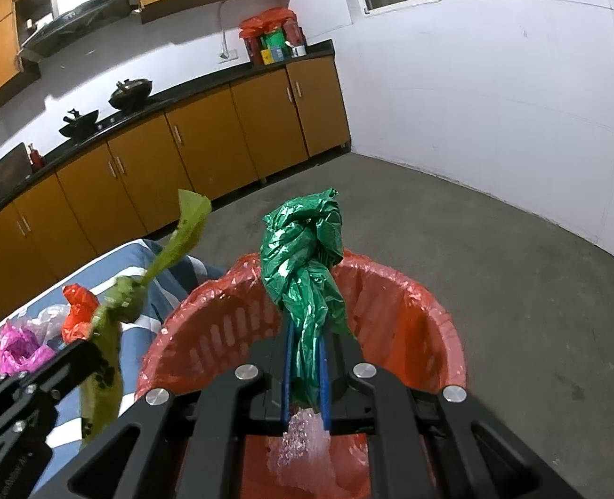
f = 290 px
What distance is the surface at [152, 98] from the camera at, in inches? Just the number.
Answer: 66.7
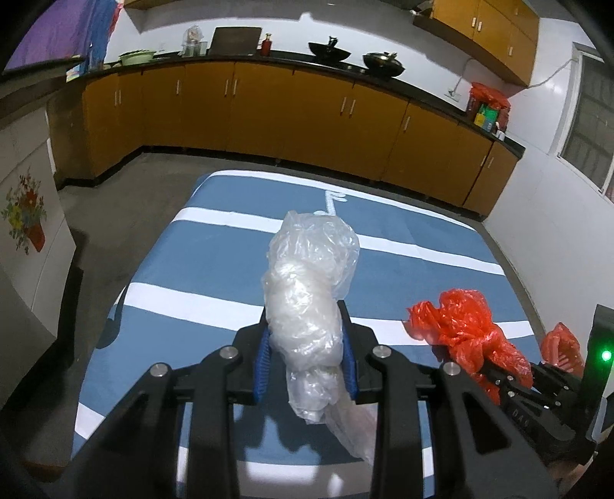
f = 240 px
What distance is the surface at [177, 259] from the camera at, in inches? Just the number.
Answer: 8.7
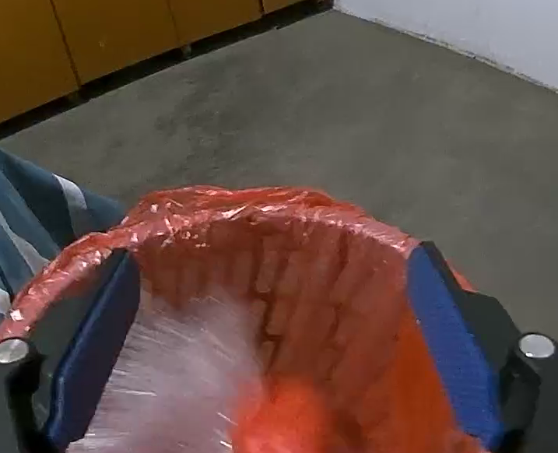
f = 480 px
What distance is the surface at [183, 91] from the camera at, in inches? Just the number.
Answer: 63.7
